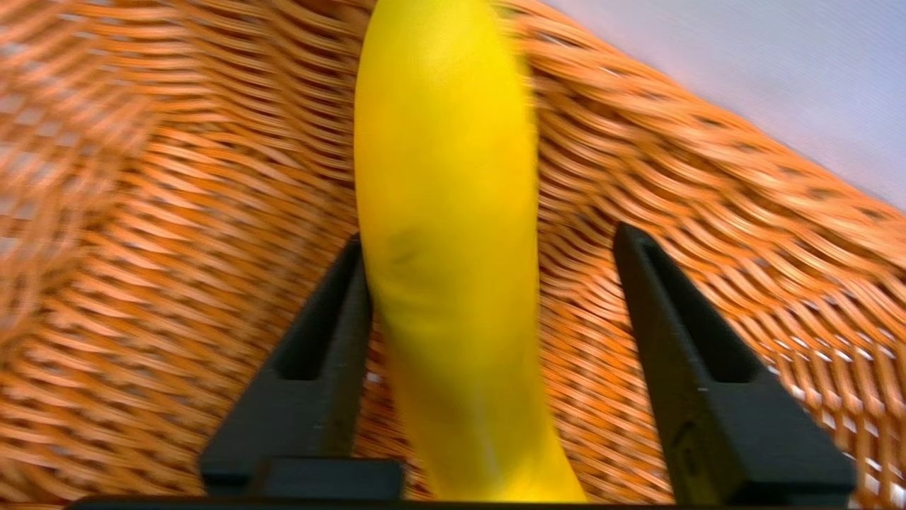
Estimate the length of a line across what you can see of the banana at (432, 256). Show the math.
Real size ≈ 3.9 cm
Edge pixels: (365, 266), (537, 243)
Size in the image = √((537 - 365)² + (266 - 243)²) = 174 px
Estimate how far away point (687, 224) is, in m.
0.132
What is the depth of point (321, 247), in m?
0.161
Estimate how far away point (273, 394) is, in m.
0.078
